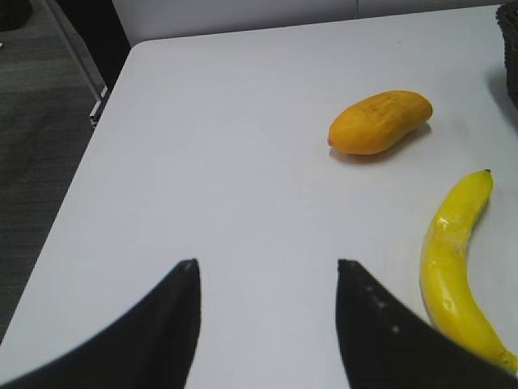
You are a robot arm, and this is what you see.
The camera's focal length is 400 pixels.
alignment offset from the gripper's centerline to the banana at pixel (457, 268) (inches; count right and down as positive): 6, 4
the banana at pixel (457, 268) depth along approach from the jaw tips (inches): 7
